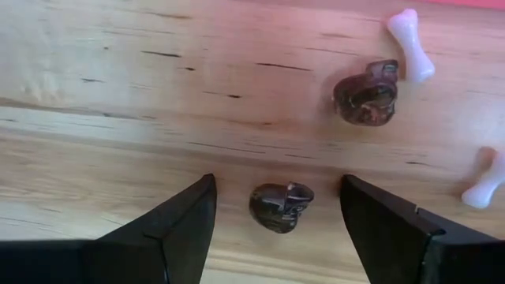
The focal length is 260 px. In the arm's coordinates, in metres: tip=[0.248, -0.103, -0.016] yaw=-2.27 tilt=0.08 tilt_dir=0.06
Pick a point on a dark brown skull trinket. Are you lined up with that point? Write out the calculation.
Dark brown skull trinket: pixel (280, 207)
Going straight down, the gripper lands at: (282, 185)
Gap right in the picture ~ -0.001 m
Gap up in the picture ~ -0.005 m
Picture right, in the arm's axes = (cos(yaw), sin(yaw)) = (cos(-2.27), sin(-2.27)) = (-0.644, -0.765)
Picture up, in the arm's axes = (-sin(yaw), cos(yaw)) = (0.765, -0.644)
Move = gap right * picture right + gap up * picture up = -0.001 * (-0.644, -0.765) + (-0.005) * (0.765, -0.644) = (-0.003, 0.004) m
New position = tip + move = (0.248, -0.103) + (-0.003, 0.004) = (0.245, -0.099) m
Length of the move = sqrt((-0.003)**2 + 0.004**2) = 0.005 m
Lined up (within 0.02 m)? 0.005 < 0.02, so yes
